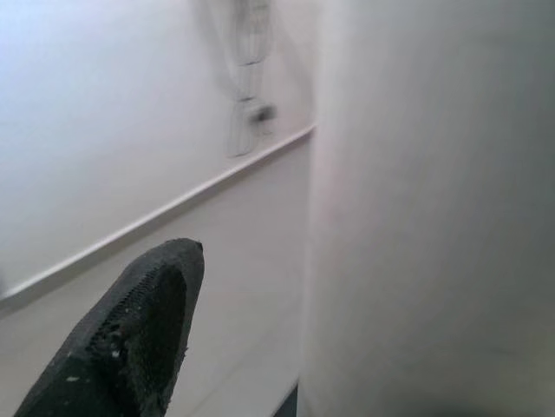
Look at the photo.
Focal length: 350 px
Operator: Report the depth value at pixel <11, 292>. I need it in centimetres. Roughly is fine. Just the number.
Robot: 94
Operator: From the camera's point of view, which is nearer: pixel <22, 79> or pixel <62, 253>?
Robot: pixel <22, 79>
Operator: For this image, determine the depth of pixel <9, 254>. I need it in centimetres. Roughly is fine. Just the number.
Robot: 91
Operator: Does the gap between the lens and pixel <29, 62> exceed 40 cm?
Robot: yep
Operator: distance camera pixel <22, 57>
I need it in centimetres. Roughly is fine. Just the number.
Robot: 82
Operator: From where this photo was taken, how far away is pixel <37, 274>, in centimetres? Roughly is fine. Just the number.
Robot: 98
